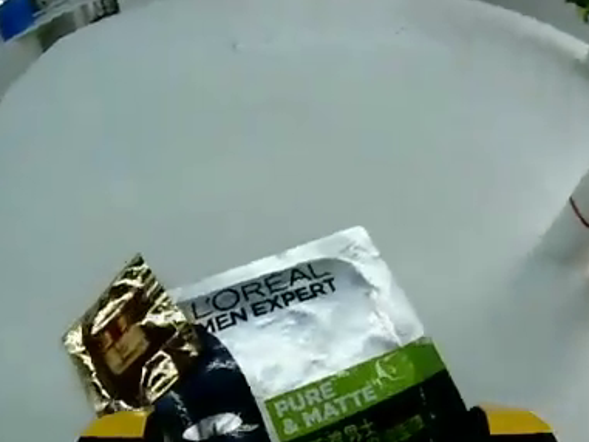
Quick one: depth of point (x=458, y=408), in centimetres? Looks like 10.7 cm.
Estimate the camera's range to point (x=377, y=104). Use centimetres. Close to 25.3 cm.
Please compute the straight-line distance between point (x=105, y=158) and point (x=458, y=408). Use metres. ~0.275 m
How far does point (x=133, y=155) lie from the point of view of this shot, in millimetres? Point (x=133, y=155) sits about 220 mm away.
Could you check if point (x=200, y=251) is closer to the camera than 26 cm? yes
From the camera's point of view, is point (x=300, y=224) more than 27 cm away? no
